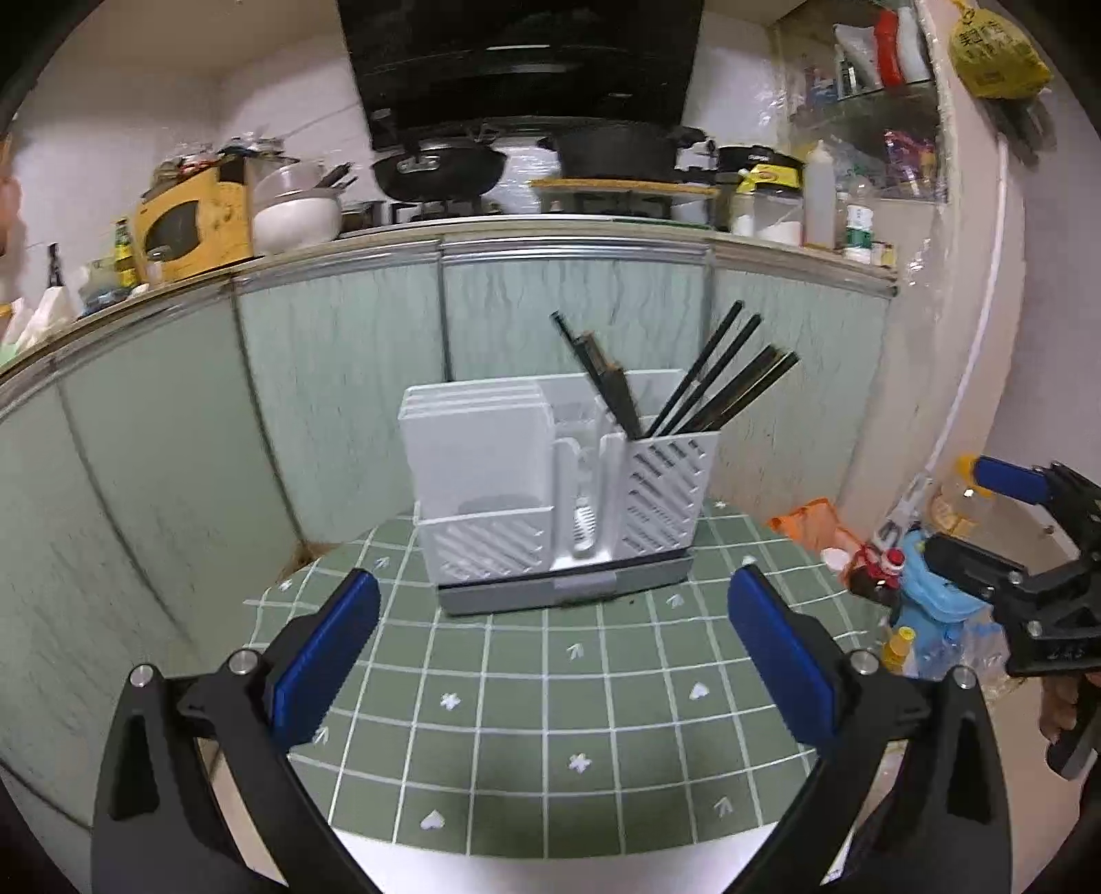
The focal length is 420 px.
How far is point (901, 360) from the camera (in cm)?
62.6
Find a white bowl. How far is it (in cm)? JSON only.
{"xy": [307, 221], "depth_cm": 59.0}
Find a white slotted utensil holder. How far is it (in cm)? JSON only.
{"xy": [617, 500], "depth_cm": 32.8}
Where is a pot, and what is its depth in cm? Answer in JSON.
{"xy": [613, 150], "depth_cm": 71.2}
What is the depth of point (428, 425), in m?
0.287
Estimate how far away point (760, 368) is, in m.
0.267
